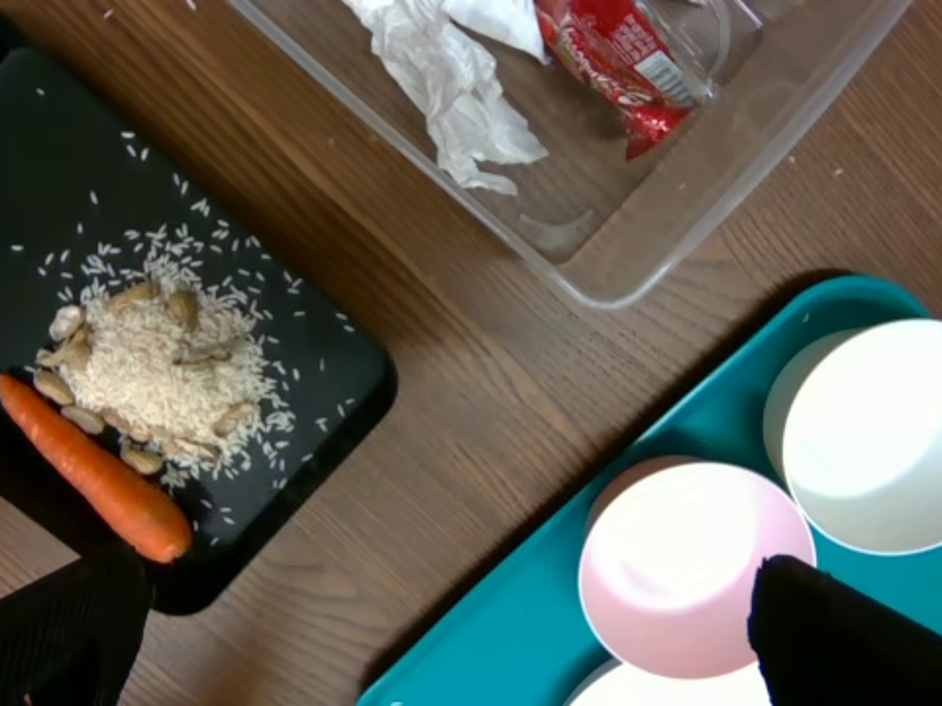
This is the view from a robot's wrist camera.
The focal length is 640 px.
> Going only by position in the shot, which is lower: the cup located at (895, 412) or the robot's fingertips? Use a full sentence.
In the shot, the robot's fingertips appear lower than the cup located at (895, 412).
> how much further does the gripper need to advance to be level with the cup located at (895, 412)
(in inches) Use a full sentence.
Along where the gripper points, the separation between its tips and the cup located at (895, 412) is 8.6 in.
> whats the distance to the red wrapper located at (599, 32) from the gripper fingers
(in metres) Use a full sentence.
The red wrapper located at (599, 32) lies roughly 0.283 m from the fingertips.
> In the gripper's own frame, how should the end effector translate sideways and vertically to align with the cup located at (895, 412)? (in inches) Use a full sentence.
To center the cup located at (895, 412) on the tool axis, the gripper moves 9.3 in to the right and 4.1 in down.
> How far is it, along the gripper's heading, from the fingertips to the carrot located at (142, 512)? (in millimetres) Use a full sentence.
The axial distance from the jaws to the carrot located at (142, 512) is 188 mm.
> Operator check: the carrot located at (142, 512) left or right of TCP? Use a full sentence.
To grasp the carrot located at (142, 512), the jaws have to slide left.
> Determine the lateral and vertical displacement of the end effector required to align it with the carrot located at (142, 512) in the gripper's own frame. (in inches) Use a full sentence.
In the end effector's frame, pointing the fingers straight at the carrot located at (142, 512) calls for a shift of 6.3 in to the left and 5.8 in down.
